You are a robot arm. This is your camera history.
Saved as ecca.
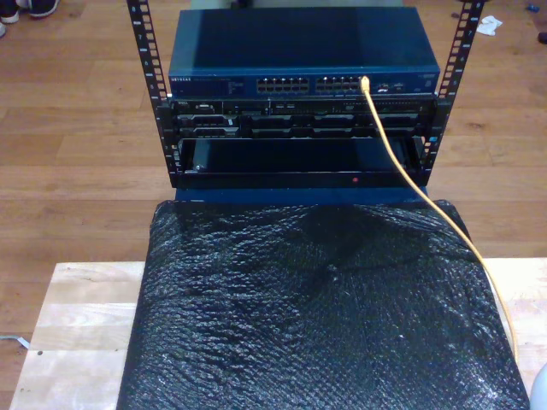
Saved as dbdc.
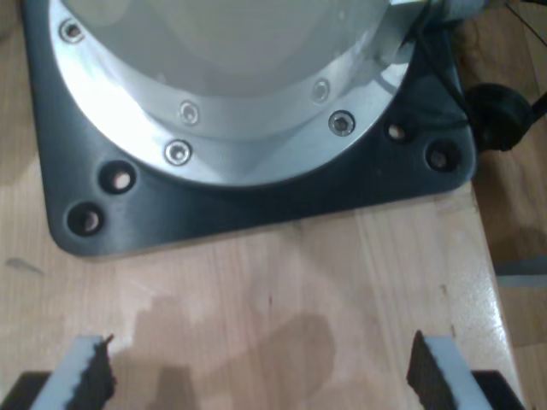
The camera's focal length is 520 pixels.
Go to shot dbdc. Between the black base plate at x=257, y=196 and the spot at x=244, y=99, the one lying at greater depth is the black base plate at x=257, y=196.
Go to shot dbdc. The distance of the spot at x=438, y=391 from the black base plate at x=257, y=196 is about 82 mm.
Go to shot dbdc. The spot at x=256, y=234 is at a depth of 180 mm.
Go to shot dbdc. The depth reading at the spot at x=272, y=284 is 178 mm.
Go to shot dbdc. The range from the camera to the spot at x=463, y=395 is 102 mm.
